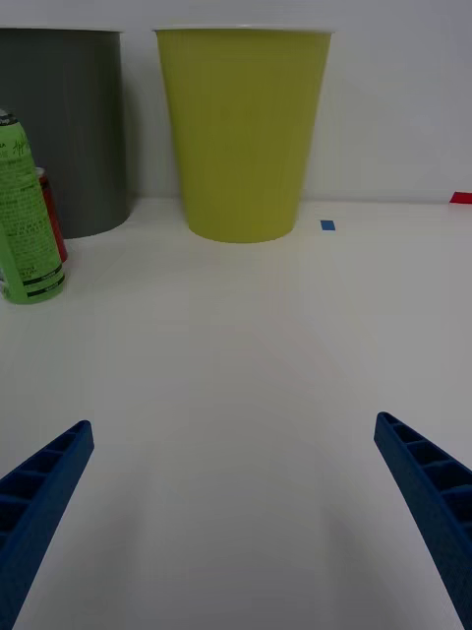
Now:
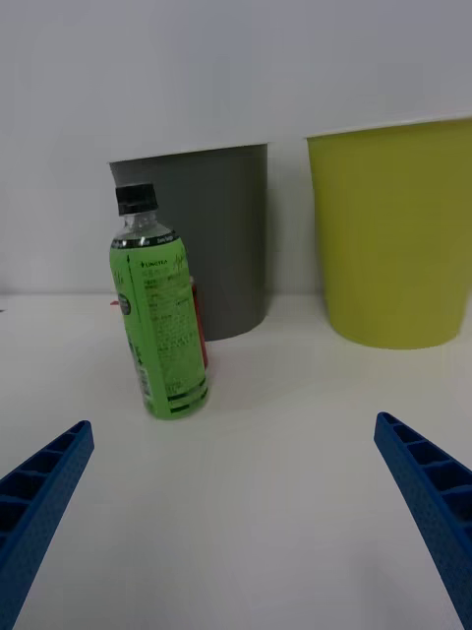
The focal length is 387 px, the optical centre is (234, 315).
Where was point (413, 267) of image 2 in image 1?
[250, 169]
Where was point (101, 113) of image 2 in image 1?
out of view
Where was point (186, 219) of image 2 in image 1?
[32, 106]
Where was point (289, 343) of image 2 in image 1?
[148, 239]
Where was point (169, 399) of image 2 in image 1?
[24, 283]
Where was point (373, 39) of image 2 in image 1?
out of view
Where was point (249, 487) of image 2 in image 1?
[97, 348]
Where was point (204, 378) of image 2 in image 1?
[59, 266]
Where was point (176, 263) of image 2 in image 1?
[16, 148]
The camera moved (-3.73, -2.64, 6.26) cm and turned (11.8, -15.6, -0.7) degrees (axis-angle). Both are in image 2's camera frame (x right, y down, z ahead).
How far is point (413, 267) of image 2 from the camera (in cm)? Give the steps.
Match in image 1: (250, 169)
Lens distortion: small
With the camera's turn undone = (250, 169) rotated by (-11.8, 15.6, 0.7) degrees = (357, 251)
Shift in x = 357 - 413 = -56 px
Pixels from centre = 357 - 234 = 123 px
Depth = (focal length * move right - pixels from centre * move ahead) / shift = (387 * (-3.73) - 123 * 6.26) / (-56) = (-1443.51 - 769.98) / (-56) = -2213.49 / (-56) = 39.5 cm
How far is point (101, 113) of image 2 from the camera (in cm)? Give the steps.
Match in image 1: out of view, so can't triangulate
Depth ~ 58.3 cm
